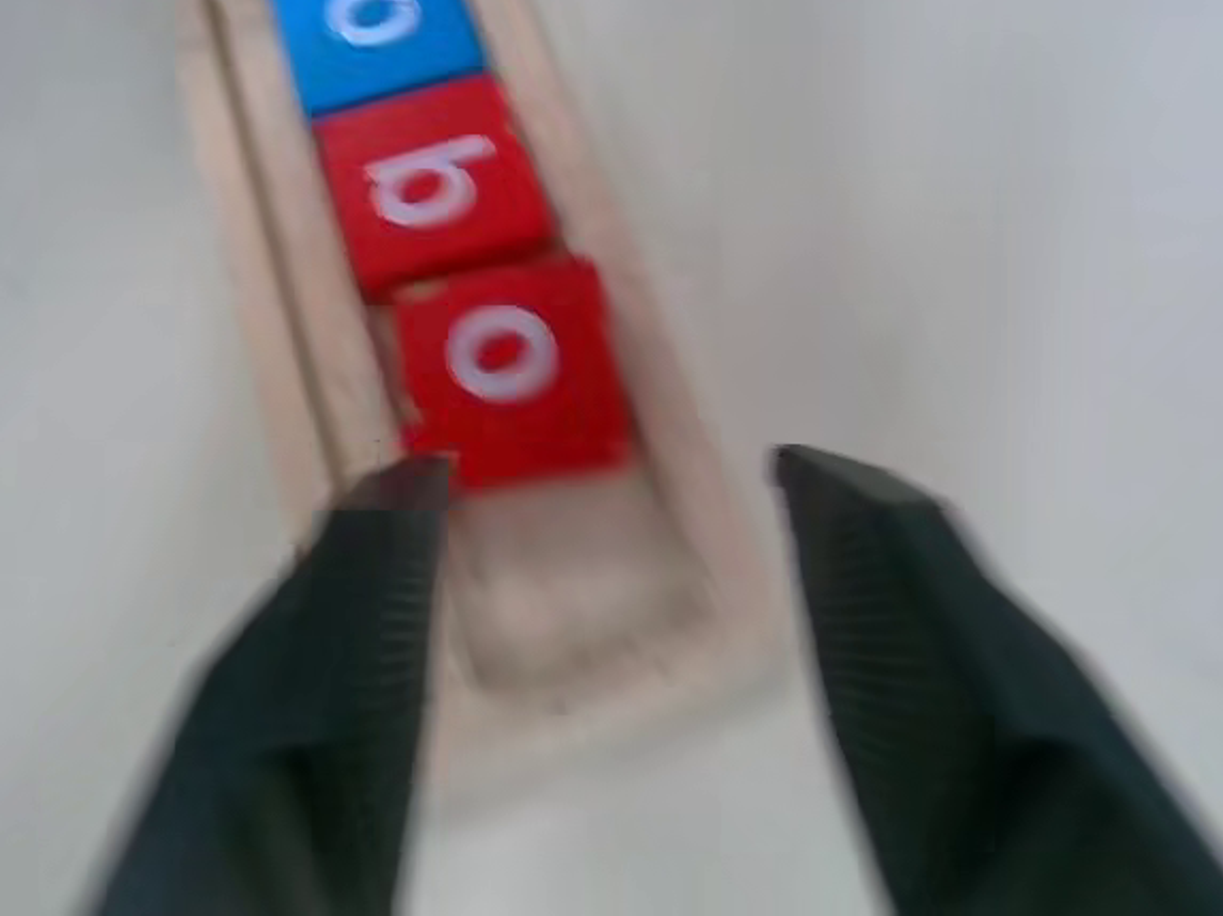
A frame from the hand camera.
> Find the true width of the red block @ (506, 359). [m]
about 0.032 m
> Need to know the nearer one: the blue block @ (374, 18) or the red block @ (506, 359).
the red block
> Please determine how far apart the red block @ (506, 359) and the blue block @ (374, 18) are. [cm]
about 7.1 cm
